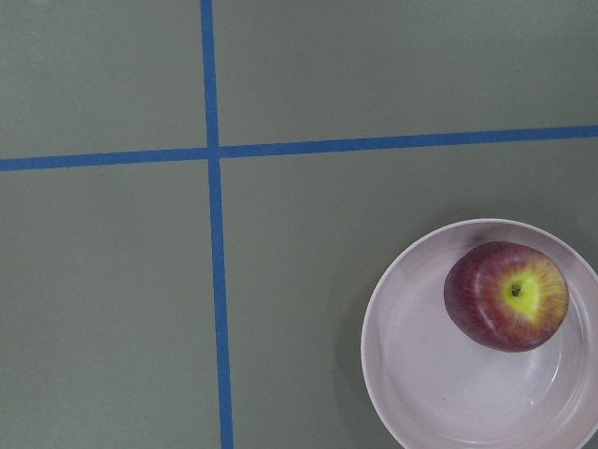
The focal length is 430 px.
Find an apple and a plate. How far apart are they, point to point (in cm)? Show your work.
Apple: at (505, 289), depth: about 29.3 cm
Plate: at (447, 392), depth: about 35.1 cm
Offset in the image plane: about 9.4 cm
Depth offset = 35.1 - 29.3 = 5.8 cm
Distance = sqrt(offset in the image plane^2 + depth offset^2) = sqrt(9.4^2 + 5.8^2) = 11.0 cm
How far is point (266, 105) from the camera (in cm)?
37.3
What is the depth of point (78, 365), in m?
0.364
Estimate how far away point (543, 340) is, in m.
0.291
